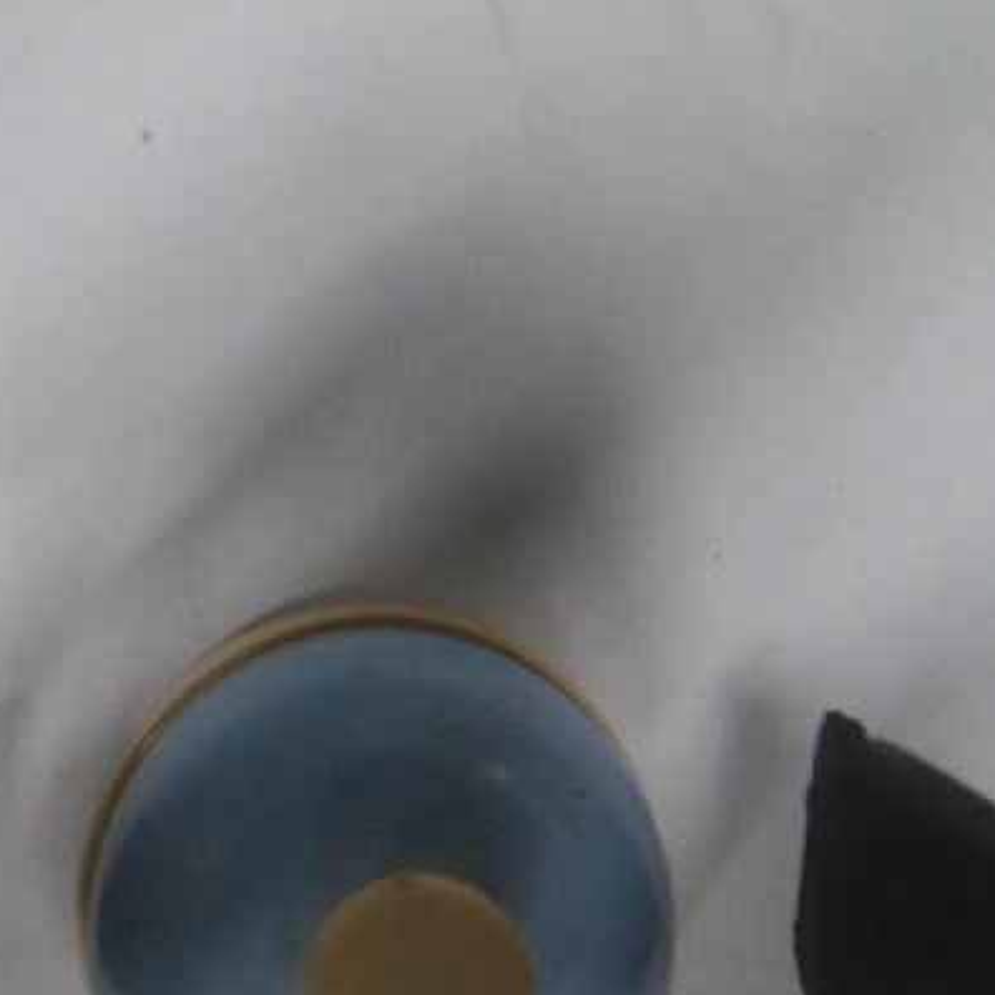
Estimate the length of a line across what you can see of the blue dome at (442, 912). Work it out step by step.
Actual size ≈ 5.5 cm
Endpoints: (91, 912), (669, 912)
Size in the image = 669 - 91 = 578 px
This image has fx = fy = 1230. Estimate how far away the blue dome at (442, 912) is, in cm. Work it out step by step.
Distance = focal length × actual size / size in the image = 1230 × 5.5 / 578 = 11.7 cm
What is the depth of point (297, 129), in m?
0.14
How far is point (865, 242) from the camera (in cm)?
15.0
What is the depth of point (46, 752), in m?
0.14
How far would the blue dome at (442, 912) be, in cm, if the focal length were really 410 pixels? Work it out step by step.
Distance = focal length × actual size / size in the image = 410 × 5.5 / 578 = 3.9 cm
